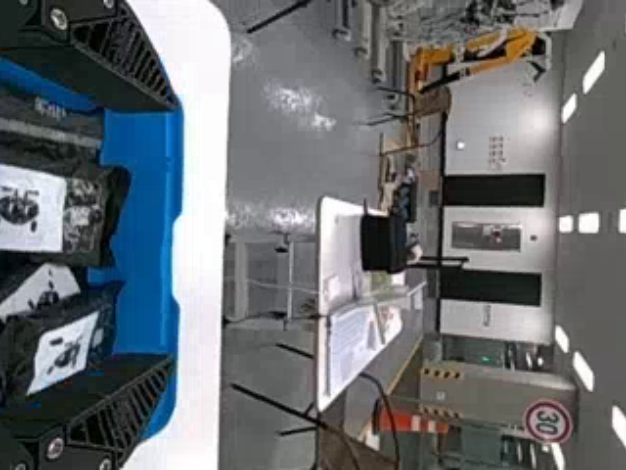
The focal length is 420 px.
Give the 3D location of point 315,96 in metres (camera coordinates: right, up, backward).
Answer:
(0.025, 0.960, -2.937)

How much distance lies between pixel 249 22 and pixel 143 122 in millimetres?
1973

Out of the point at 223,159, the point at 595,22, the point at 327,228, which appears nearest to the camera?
the point at 223,159

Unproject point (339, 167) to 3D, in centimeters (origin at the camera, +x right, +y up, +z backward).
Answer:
(22.0, 54.9, -343.8)

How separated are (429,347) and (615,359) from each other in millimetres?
4429

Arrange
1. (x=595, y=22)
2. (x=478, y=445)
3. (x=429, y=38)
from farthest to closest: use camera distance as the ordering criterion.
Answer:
(x=478, y=445)
(x=595, y=22)
(x=429, y=38)

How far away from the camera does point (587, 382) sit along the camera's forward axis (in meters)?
6.392

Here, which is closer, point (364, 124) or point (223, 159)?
point (223, 159)

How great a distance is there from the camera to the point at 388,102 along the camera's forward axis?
193.02 inches

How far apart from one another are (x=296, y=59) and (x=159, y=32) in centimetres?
231.3

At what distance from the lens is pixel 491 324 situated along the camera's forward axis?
9324 millimetres

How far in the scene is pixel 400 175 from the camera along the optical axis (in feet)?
18.155

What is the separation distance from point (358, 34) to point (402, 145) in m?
2.171

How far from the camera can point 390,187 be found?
5.038m

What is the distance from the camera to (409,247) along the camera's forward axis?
1989mm

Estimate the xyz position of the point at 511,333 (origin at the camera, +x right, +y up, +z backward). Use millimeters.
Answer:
(4422, -2201, -9197)

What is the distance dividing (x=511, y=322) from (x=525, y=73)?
204.32 inches

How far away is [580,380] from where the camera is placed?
22.538 ft

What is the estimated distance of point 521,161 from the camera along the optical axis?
319.56 inches

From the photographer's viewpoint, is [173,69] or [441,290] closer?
[173,69]

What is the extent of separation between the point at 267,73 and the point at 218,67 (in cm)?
183.3

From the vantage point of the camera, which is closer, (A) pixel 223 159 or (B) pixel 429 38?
(A) pixel 223 159

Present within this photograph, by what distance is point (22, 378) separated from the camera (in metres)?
0.303
